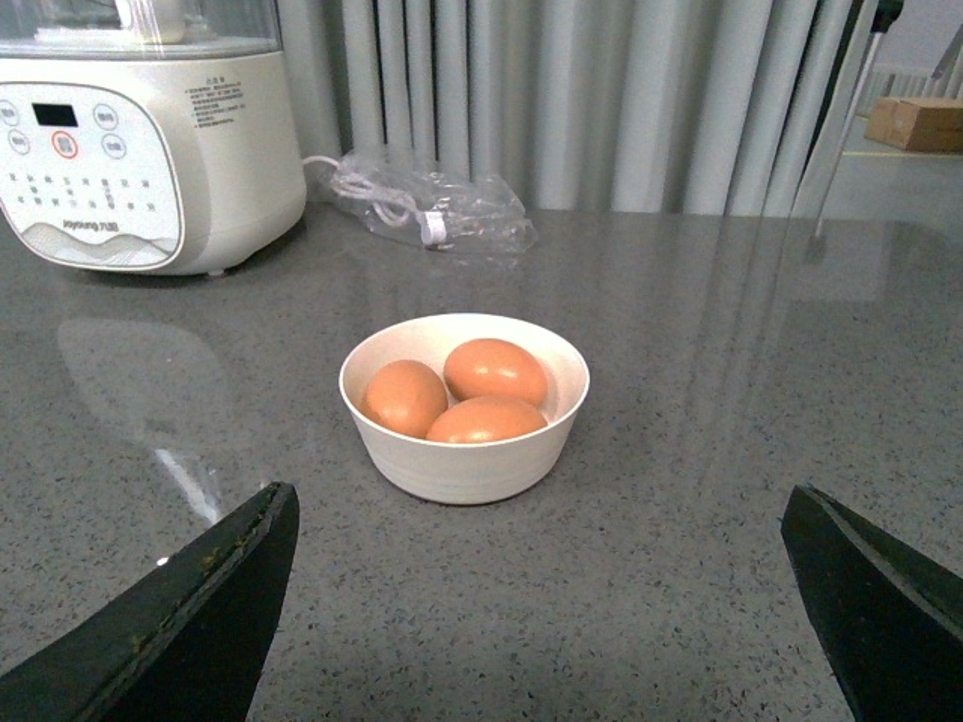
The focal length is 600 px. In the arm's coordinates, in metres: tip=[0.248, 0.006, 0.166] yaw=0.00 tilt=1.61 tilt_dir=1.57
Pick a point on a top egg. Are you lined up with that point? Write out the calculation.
Top egg: pixel (486, 367)
Going straight down, the gripper lands: below the image
Offset right in the image ≈ -0.008 m
Offset up in the image ≈ 0.192 m
Image right, in the arm's axes = (cos(yaw), sin(yaw)) = (cos(0.00), sin(0.00)) = (1.000, 0.000)
Image up, in the arm's axes = (-sin(yaw), cos(yaw)) = (0.000, 1.000)
Move = offset right × image right + offset up × image up = -0.008 × (1.000, 0.000) + 0.192 × (0.000, 1.000) = (-0.008, 0.192) m
Target = tip + move = (0.248, 0.006) + (-0.008, 0.192) = (0.240, 0.198) m
Distance to move = √((-0.008)² + 0.192²) = 0.192 m
Lined up (within 0.02 m)? 0.192 ≥ 0.02, so no
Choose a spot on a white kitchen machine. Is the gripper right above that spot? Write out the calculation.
White kitchen machine: pixel (152, 158)
Going straight down, the gripper lands: below the image
Offset right in the image ≈ -0.239 m
Offset up in the image ≈ 0.354 m
Image right, in the arm's axes = (cos(yaw), sin(yaw)) = (cos(0.00), sin(0.00)) = (1.000, 0.000)
Image up, in the arm's axes = (-sin(yaw), cos(yaw)) = (0.000, 1.000)
Move = offset right × image right + offset up × image up = -0.239 × (1.000, 0.000) + 0.354 × (0.000, 1.000) = (-0.239, 0.354) m
Target = tip + move = (0.248, 0.006) + (-0.239, 0.354) = (0.009, 0.360) m
Distance to move = √((-0.239)² + 0.354²) = 0.427 m
Lined up (within 0.02 m)? 0.427 ≥ 0.02, so no
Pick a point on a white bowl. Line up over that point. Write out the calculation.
White bowl: pixel (437, 473)
Going straight down, the gripper lands: below the image
Offset right in the image ≈ -0.029 m
Offset up in the image ≈ 0.124 m
Image right, in the arm's axes = (cos(yaw), sin(yaw)) = (cos(0.00), sin(0.00)) = (1.000, 0.000)
Image up, in the arm's axes = (-sin(yaw), cos(yaw)) = (0.000, 1.000)
Move = offset right × image right + offset up × image up = -0.029 × (1.000, 0.000) + 0.124 × (0.000, 1.000) = (-0.029, 0.124) m
Target = tip + move = (0.248, 0.006) + (-0.029, 0.124) = (0.219, 0.130) m
Distance to move = √((-0.029)² + 0.124²) = 0.127 m
Lined up to begin with (within 0.02 m)? 0.127 ≥ 0.02, so no
